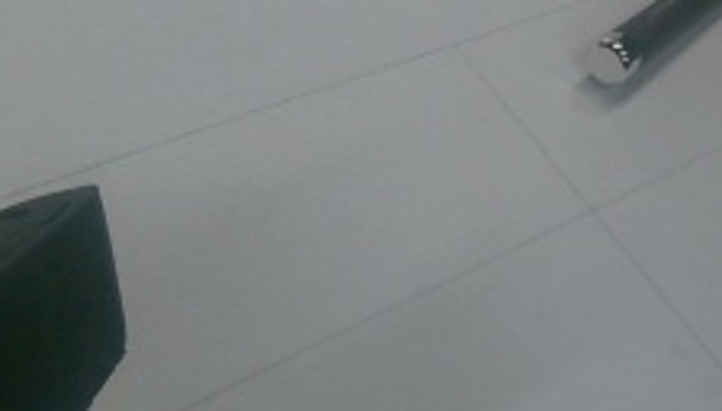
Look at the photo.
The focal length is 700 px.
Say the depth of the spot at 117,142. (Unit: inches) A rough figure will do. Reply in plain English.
Looks like 10 inches.

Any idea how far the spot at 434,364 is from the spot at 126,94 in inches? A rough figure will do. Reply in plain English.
Roughly 6 inches in a straight line.

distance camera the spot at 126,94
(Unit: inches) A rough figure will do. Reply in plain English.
About 10 inches from the camera.

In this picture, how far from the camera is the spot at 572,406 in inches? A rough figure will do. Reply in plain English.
8 inches from the camera.

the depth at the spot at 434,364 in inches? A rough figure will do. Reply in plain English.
It's 8 inches away.

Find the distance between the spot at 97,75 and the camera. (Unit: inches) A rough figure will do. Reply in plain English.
The depth is 11 inches.

